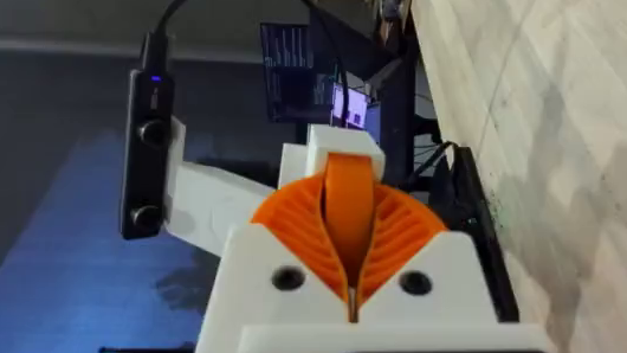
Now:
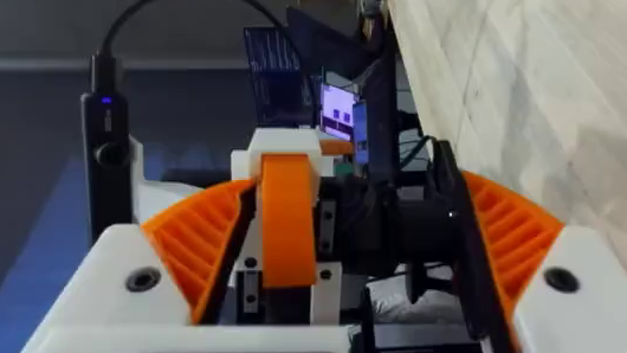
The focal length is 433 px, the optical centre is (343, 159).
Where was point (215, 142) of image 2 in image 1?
[223, 134]
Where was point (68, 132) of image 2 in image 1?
[79, 115]
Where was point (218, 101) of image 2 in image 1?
[229, 94]
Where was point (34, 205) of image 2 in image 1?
[42, 186]
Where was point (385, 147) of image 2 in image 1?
[399, 151]
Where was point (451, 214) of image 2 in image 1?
[470, 221]
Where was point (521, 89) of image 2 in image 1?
[553, 101]
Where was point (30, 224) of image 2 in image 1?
[36, 205]
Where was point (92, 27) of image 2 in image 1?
[109, 13]
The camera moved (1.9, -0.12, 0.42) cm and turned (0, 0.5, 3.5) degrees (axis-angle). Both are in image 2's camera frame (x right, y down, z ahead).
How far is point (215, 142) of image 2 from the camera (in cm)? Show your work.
Same point in image 1: (223, 134)
Lens distortion: small
With the camera's turn undone = (223, 134) rotated by (0, -0.5, -3.5) degrees = (218, 141)
Parallax in x = 218 − 215 = 3 px, too small to triangulate
Estimated depth ≈ 297.1 cm
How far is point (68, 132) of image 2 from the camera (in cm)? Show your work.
Same point in image 1: (79, 115)
Lens distortion: small
With the camera's turn undone = (79, 115) rotated by (0, -0.5, -3.5) degrees = (72, 131)
Parallax in x = 72 − 68 = 4 px, too small to triangulate
Estimated depth ≈ 270.5 cm
